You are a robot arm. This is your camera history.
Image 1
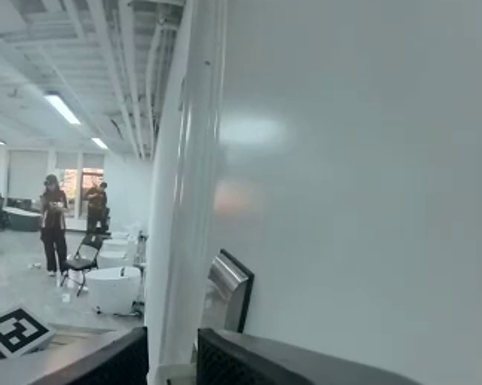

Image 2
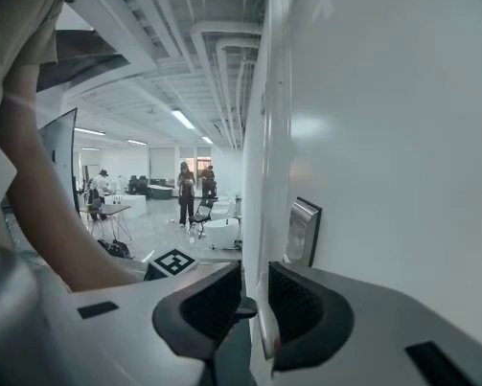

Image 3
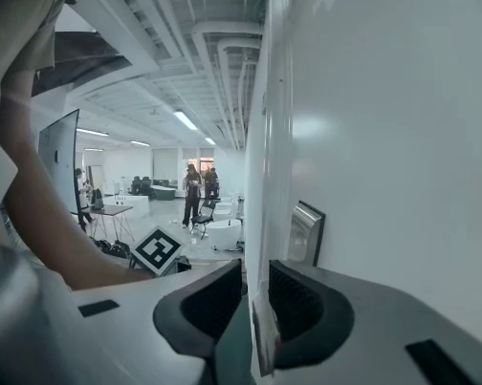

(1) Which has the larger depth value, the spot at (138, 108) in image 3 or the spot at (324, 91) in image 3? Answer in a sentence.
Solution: Comparing how far the spot at (138, 108) in image 3 and the spot at (324, 91) in image 3 are from the camera, the farther is the spot at (138, 108) in image 3.
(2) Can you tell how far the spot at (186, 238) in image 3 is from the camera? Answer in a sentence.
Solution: The spot at (186, 238) in image 3 appears at a camera distance of 303 centimetres.
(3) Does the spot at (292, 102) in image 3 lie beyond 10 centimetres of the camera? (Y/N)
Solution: Y
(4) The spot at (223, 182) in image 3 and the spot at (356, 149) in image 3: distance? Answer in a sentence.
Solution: The 3D distance between the spot at (223, 182) in image 3 and the spot at (356, 149) in image 3 comes to 426 centimetres.
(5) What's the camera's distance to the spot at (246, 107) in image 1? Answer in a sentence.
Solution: The range from the camera to the spot at (246, 107) in image 1 is 21 centimetres.
